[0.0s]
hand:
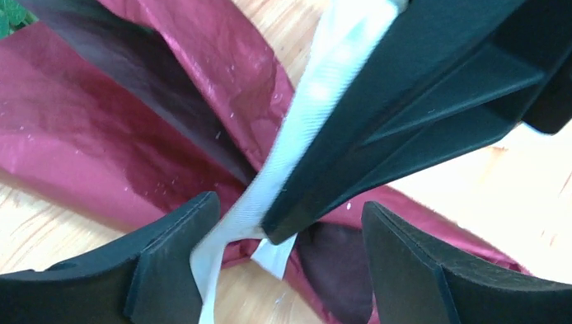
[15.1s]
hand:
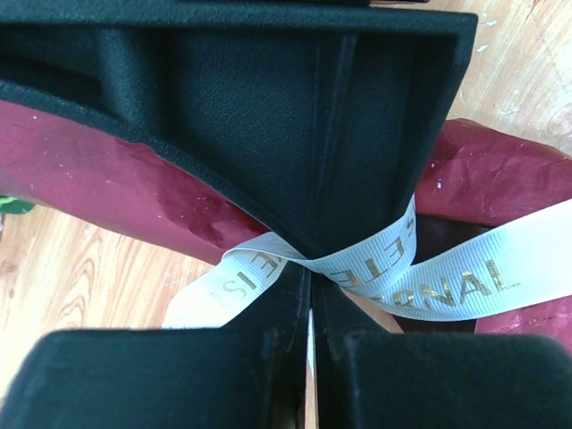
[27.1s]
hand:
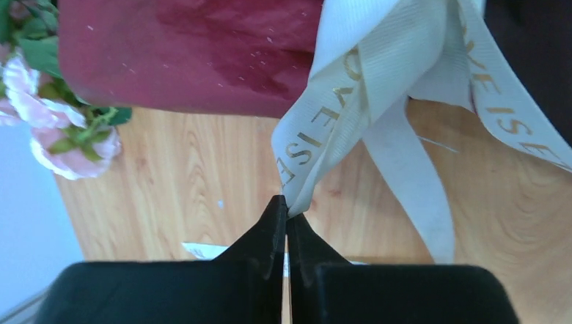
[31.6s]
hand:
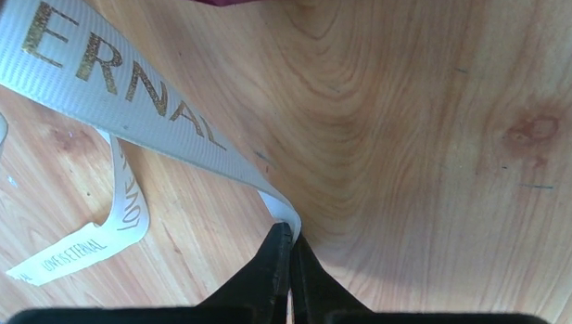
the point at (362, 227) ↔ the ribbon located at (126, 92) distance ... 8.3 centimeters
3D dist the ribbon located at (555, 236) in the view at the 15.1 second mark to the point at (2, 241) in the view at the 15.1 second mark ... 38.1 centimeters
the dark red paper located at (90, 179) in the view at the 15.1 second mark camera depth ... 19.9 centimeters
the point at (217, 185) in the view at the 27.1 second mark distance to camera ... 25.7 centimeters
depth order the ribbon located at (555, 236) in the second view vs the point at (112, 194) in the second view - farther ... The point at (112, 194) in the second view
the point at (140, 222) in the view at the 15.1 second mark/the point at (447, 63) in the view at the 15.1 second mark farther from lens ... The point at (140, 222) in the view at the 15.1 second mark
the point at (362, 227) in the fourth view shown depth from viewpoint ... 13.0 centimeters
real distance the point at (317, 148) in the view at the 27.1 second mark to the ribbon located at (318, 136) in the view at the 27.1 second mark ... 0.5 centimeters
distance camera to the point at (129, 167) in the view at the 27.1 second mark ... 32.9 centimeters
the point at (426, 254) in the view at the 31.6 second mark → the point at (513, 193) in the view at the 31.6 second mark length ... 3.6 centimeters
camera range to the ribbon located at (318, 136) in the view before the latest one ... 10.3 centimeters
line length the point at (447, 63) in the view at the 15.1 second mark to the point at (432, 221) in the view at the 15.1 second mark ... 6.3 centimeters
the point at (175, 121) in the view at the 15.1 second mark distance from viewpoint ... 7.7 centimeters
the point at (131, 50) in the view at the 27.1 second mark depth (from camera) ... 17.1 centimeters
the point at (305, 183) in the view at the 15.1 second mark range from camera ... 9.2 centimeters
